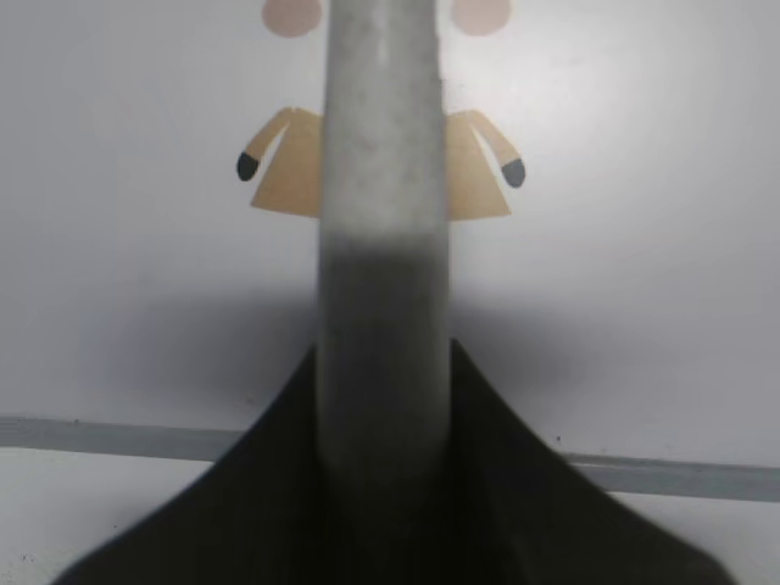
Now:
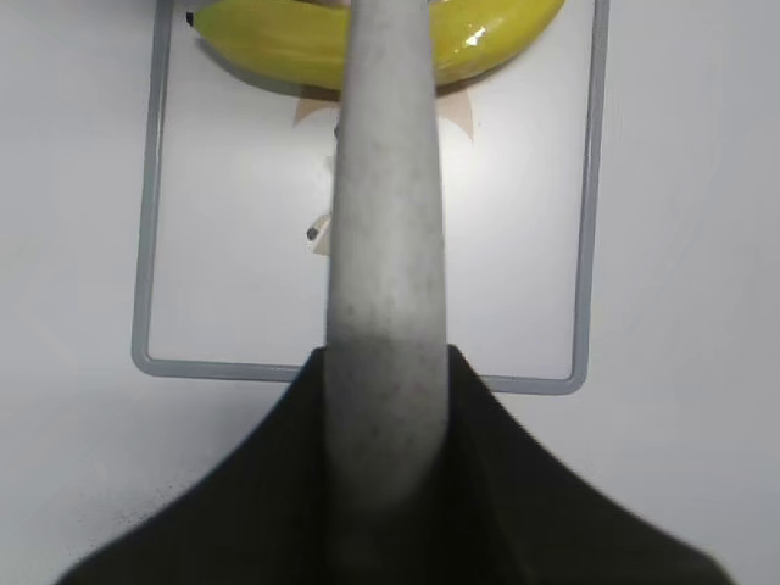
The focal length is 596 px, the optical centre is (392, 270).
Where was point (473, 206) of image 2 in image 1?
[596, 83]
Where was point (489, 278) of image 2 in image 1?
[633, 249]
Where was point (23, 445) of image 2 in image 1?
out of view
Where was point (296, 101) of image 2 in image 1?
out of view
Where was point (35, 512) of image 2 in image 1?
out of view
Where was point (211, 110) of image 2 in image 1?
out of view
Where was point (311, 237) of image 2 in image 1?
[245, 174]
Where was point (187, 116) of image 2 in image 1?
out of view
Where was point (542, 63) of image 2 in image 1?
out of view
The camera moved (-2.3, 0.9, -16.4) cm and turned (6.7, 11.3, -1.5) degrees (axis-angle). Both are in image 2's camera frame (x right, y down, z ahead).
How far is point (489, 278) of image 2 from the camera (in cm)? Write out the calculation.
Match in image 1: (633, 249)
Lens distortion: small
With the camera's turn undone = (633, 249) rotated by (-6.7, -11.3, 1.5) degrees = (505, 323)
Parallax in y = 323 - 278 = 45 px
Pixels from centre = 323 - 270 = 53 px
Depth = (focal length * move down - pixels from centre * move ahead) / parallax = (596 * 0.9 - 53 * (-16.4)) / 45 = (536.4 - (-869.2)) / 45 = 1405.6 / 45 = 31.2 cm
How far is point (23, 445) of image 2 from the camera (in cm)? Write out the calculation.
Match in image 1: out of view, so can't triangulate
Depth: about 30.0 cm
